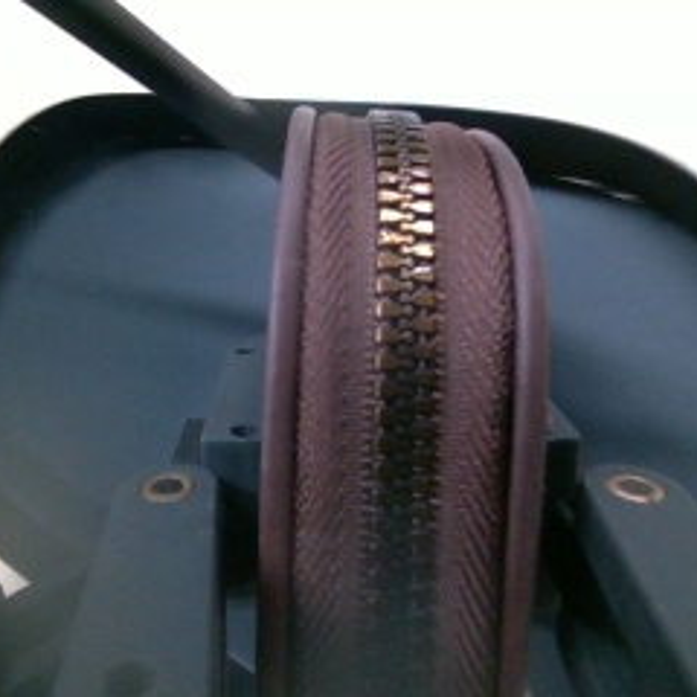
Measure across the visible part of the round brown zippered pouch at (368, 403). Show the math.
Real span ≈ 2.9 cm
Endpoints: (268, 399), (544, 410)
Span in the image = √((544 − 268)² + (410 − 399)²) = 276 px
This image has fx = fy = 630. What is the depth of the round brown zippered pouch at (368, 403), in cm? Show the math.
Distance = focal length × real span / span in the image = 630 × 2.9 / 276 = 6.6 cm
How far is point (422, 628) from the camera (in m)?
0.07
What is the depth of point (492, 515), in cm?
6.7
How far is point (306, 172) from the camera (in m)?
0.07
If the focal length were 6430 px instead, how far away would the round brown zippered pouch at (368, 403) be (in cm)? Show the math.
Distance = focal length × real span / span in the image = 6430 × 2.9 / 276 = 67.6 cm
